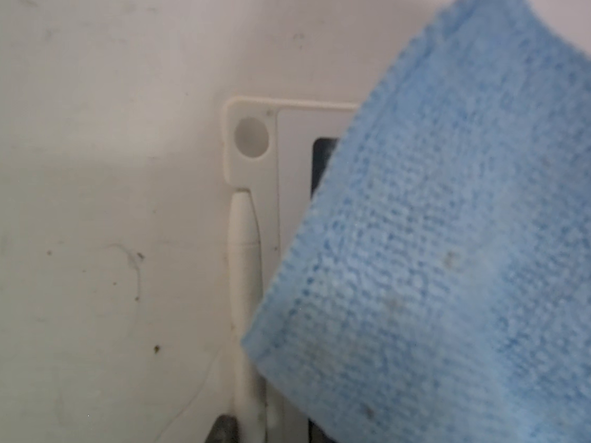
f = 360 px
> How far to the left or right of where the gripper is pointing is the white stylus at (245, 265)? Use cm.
left: 0.7cm
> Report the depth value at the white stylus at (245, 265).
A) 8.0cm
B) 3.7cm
A
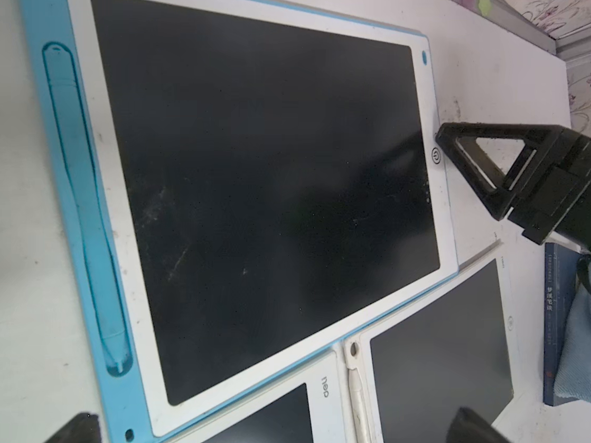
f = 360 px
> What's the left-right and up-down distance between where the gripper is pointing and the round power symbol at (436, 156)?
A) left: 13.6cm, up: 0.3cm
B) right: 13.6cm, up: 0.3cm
B
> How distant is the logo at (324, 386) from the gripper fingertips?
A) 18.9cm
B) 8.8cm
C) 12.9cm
C
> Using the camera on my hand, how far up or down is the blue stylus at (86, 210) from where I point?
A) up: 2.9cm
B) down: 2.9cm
A
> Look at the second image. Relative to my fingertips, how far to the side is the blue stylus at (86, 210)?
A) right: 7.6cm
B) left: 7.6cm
B
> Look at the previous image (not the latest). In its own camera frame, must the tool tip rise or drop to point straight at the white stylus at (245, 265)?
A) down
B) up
B
